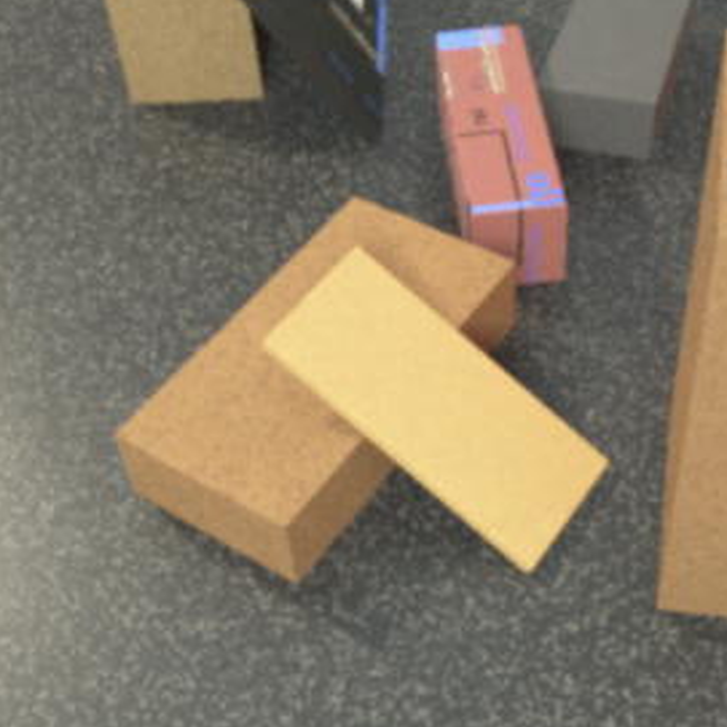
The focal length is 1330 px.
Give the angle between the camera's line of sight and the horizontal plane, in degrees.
47
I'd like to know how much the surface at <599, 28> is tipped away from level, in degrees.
0
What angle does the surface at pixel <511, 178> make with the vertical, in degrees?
90
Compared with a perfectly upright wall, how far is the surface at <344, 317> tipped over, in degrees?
62
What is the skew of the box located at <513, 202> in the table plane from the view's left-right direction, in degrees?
86
